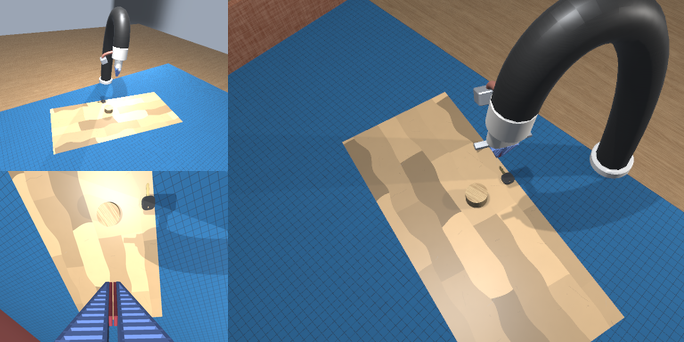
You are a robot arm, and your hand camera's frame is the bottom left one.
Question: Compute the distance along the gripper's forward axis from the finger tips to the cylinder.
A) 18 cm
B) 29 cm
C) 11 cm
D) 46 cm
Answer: A

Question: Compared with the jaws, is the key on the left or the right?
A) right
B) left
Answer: A

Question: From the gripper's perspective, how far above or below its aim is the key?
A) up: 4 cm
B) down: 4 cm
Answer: A

